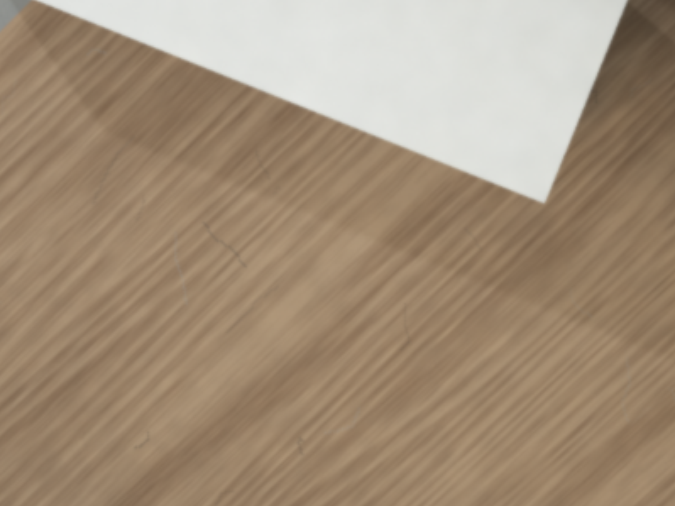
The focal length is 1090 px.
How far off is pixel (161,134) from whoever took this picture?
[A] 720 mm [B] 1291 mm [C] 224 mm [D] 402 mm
C
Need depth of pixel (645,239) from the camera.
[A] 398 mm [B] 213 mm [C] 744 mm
B
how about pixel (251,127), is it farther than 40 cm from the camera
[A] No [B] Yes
A
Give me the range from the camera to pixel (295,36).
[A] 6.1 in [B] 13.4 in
A
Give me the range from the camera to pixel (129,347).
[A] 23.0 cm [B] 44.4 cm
A
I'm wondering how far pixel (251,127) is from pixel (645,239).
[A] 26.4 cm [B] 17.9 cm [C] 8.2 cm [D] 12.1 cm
C
